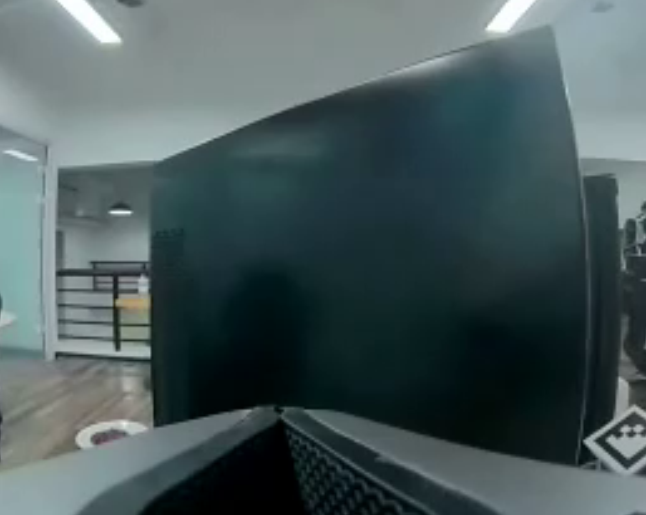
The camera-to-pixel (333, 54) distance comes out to 355 centimetres.
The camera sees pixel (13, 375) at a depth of 281 centimetres.
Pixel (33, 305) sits 332 centimetres from the camera.
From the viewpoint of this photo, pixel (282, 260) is 24 centimetres away.
